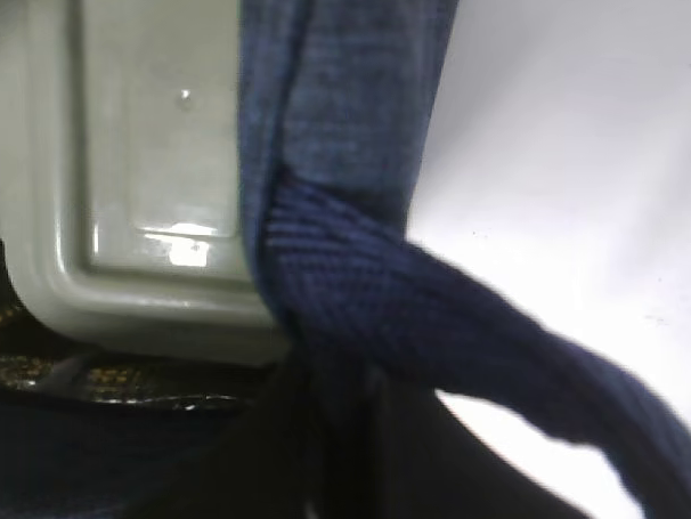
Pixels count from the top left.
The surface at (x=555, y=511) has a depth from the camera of 59 mm.
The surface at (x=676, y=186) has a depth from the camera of 205 mm.
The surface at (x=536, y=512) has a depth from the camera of 59 mm.
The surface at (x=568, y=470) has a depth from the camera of 244 mm.
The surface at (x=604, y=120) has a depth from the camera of 207 mm.
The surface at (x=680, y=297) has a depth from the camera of 214 mm.
